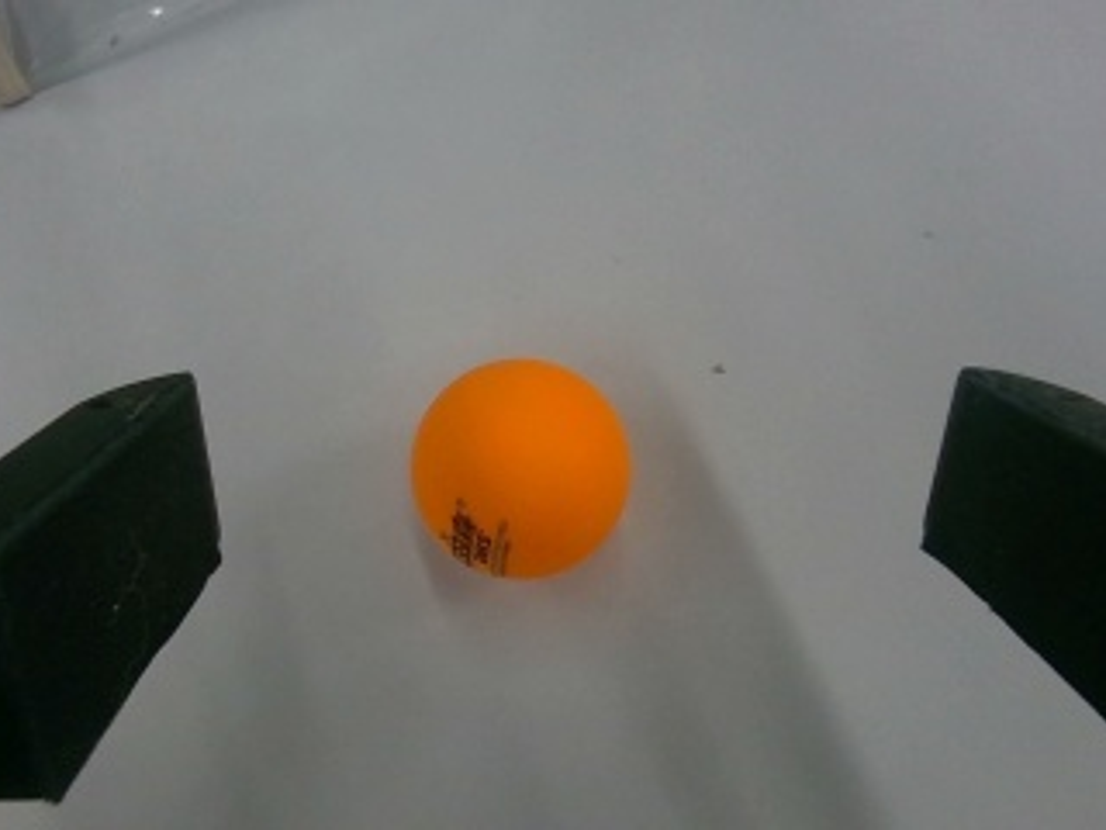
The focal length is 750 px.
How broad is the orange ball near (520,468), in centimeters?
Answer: 3.9 cm
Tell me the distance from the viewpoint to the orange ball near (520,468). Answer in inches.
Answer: 4.8 in
